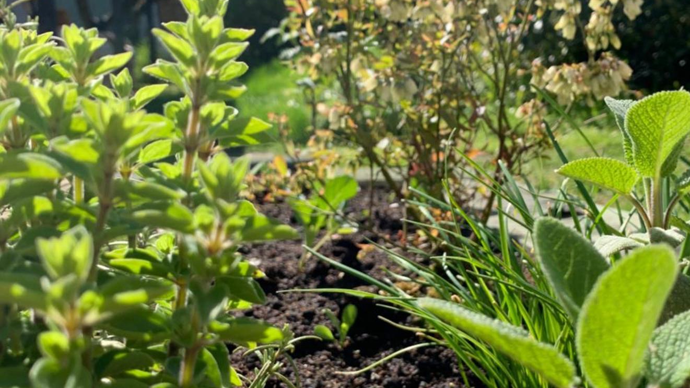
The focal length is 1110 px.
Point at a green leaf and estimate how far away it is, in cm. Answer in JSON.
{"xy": [623, 316], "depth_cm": 32.3}
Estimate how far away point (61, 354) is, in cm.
32.1
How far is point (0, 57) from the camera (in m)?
0.342
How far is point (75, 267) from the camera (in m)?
0.323
